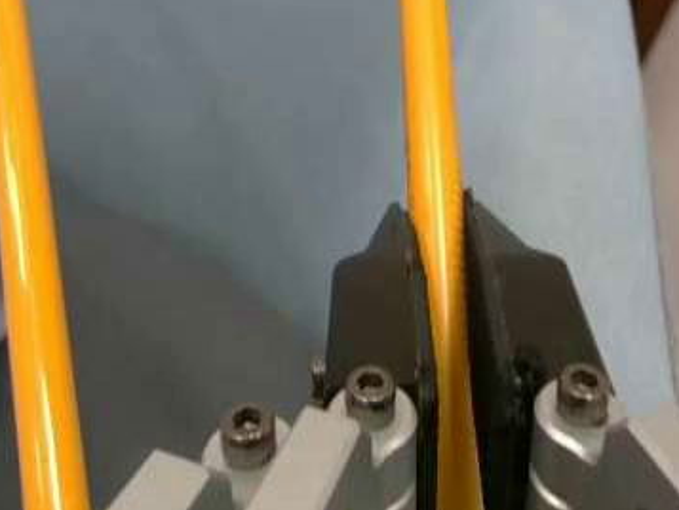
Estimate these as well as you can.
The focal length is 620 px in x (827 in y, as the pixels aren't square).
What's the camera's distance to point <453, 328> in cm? 11.8
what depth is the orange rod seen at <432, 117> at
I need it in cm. 13.4
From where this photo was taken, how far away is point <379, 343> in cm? 10.0
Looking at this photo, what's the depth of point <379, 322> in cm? 10.4
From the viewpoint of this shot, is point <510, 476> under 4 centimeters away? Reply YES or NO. NO
